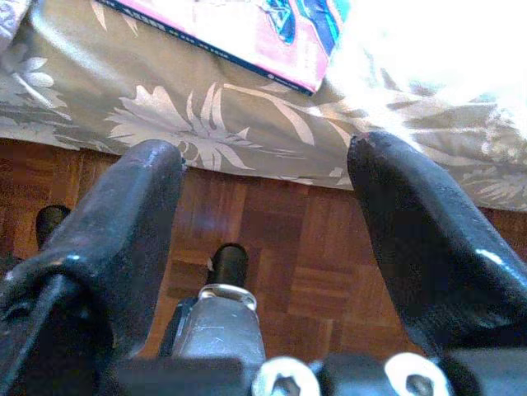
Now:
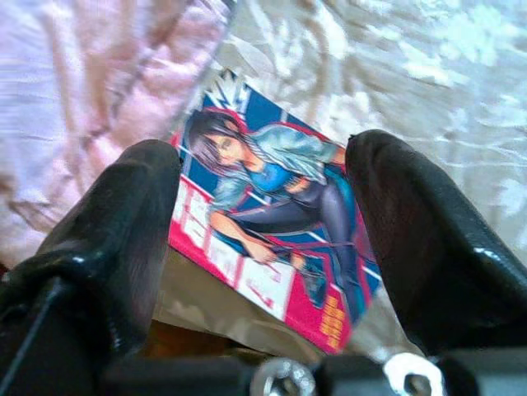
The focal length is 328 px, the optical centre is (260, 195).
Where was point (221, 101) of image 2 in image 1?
out of view
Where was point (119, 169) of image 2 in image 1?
on the gripper
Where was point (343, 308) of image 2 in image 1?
[316, 40]
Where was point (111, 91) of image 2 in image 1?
out of view
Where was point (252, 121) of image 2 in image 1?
out of view
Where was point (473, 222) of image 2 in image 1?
on the gripper
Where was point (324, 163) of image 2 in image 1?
out of view
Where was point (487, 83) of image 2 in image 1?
out of view
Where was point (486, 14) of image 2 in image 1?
out of view
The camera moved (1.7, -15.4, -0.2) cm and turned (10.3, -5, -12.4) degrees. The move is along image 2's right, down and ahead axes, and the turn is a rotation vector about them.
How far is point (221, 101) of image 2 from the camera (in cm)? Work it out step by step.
In image 1: out of view, so can't triangulate
Estimated depth ≈ 28.4 cm
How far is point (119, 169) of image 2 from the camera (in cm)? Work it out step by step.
In image 1: it moves with the camera, so can't triangulate
Estimated depth ≈ 6.9 cm
